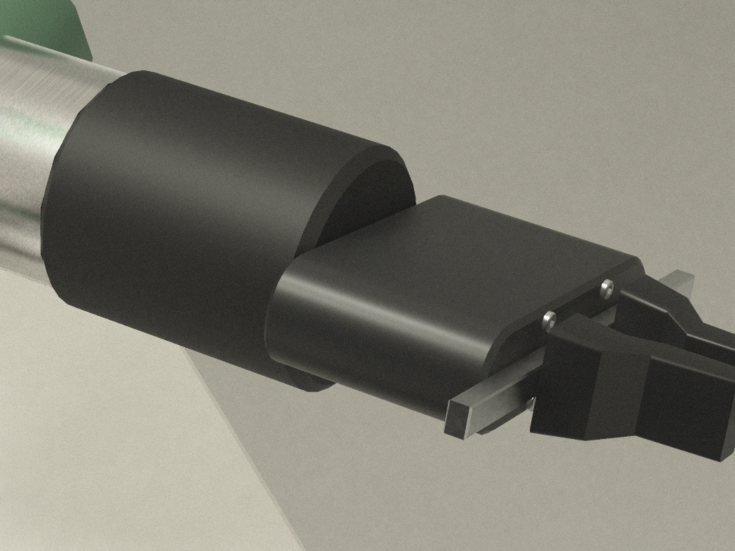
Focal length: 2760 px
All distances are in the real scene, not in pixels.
pixel [328, 384] distance from pixel [451, 488]:
1.092 m
pixel [451, 488] vs pixel [25, 112] depth delta:
1.076 m
pixel [728, 328] distance from viewpoint:
1.890 m
pixel [17, 277] camera range:
0.944 m
pixel [26, 277] depth value:
0.730 m
depth to pixel [328, 384]:
0.699 m
pixel [450, 205] depth from viewpoint:
0.714 m
